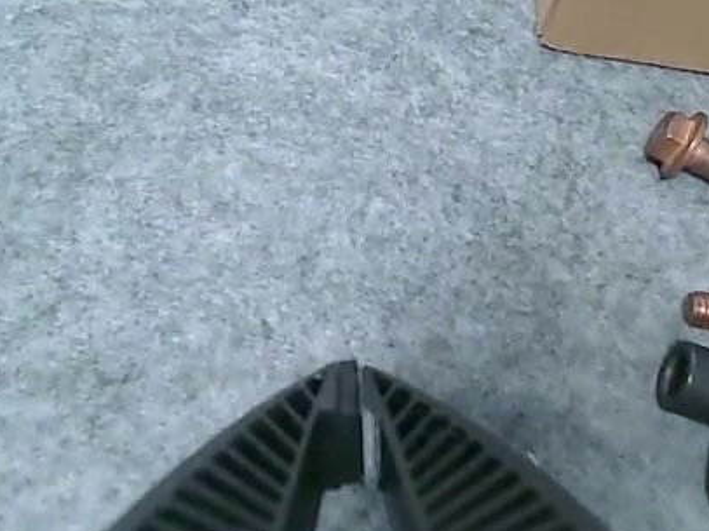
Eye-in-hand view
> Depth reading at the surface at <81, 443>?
128 millimetres
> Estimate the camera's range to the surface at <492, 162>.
163 millimetres
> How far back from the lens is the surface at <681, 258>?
164 millimetres
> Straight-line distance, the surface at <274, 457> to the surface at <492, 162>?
84 millimetres
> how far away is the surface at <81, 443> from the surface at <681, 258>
121 millimetres
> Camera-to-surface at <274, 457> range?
106 millimetres
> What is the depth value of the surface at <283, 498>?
98 millimetres
